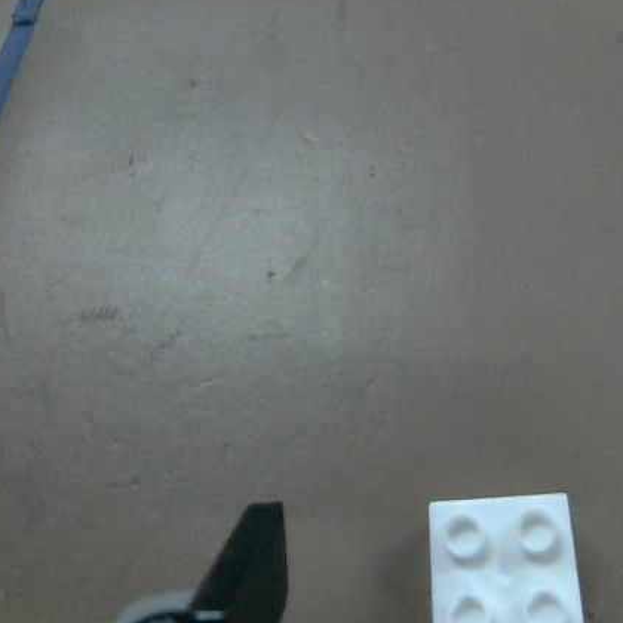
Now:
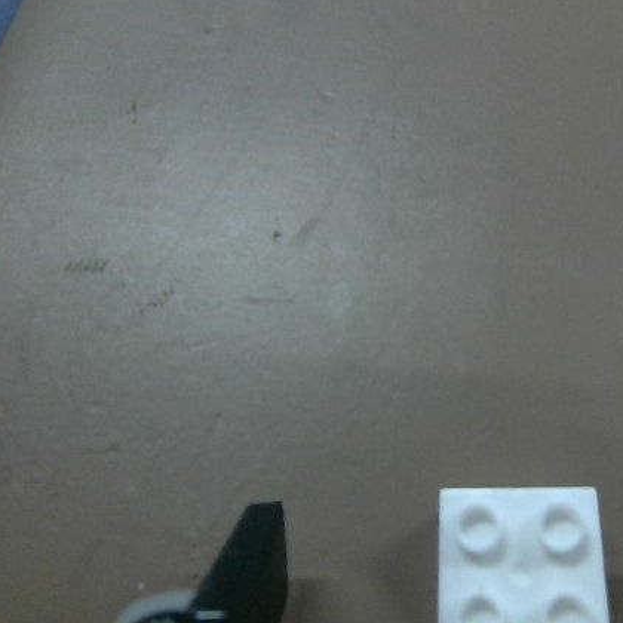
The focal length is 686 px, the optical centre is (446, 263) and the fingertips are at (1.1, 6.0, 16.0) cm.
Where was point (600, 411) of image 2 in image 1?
[571, 420]
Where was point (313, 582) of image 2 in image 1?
[320, 590]
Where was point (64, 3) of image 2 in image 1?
[58, 65]
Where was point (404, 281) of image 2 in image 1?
[389, 310]
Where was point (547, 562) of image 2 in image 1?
[525, 562]
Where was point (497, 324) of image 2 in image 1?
[476, 345]
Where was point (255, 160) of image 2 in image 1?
[247, 205]
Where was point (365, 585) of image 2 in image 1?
[366, 590]
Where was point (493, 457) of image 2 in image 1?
[477, 468]
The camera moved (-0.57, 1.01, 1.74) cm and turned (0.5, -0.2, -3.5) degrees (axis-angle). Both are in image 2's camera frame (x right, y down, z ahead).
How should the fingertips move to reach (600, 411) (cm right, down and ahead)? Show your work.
Match in image 1: (571, 420)
Lens distortion: small
Corrected for the turn = (571, 420) rotated by (-0.5, 0.2, 3.5) degrees = (564, 434)
Disparity in x = 564 − 600 = -36 px
Pixels from centre = 564 − 446 = 118 px
Depth = (focal length × move right − pixels from centre × move ahead) ÷ disparity = (686 × (-0.57) − 118 × 1.74) ÷ (-36) = (-391.02 − 205.32) ÷ (-36) = -596.34 ÷ (-36) = 16.6 cm
Right of the camera = (x − centre x) × depth ÷ focal length = (600 − 446) × 16.6 ÷ 686 = 3.7 cm
Down from the camera = (y − centre y) × depth ÷ focal length = (411 − 263) × 16.6 ÷ 686 = 3.6 cm
Offset = (right, down, depth) − fingertips = (3.7, 3.6, 16.6) − (1.1, 6.0, 16.0) = (2.6, -2.4, 0.6) cm
Between the fingers? no
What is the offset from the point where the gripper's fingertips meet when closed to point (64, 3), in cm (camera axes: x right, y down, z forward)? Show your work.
Match in image 1: (58, 65)
Lens distortion: small
Corrected for the turn = (58, 65) rotated by (-0.5, 0.2, 3.5) degrees = (75, 49)
Disparity in y = 49 − 3 = 46 px
Pixels from centre = 49 − 263 = -214 px
Depth = (focal length × move down − pixels from centre × move ahead) ÷ disparity = (686 × 1.01 − (-214) × 1.74) ÷ 46 = (692.86 − (-372.36)) ÷ 46 = 1065.22 ÷ 46 = 23.2 cm
Right of the camera = (x − centre x) × depth ÷ focal length = (64 − 446) × 23.2 ÷ 686 = -12.9 cm
Down from the camera = (y − centre y) × depth ÷ focal length = (3 − 263) × 23.2 ÷ 686 = -8.8 cm
Offset = (right, down, depth) − fingertips = (-12.9, -8.8, 23.2) − (1.1, 6.0, 16.0) = (-14.0, -14.8, 7.2) cm
Between the fingers? no
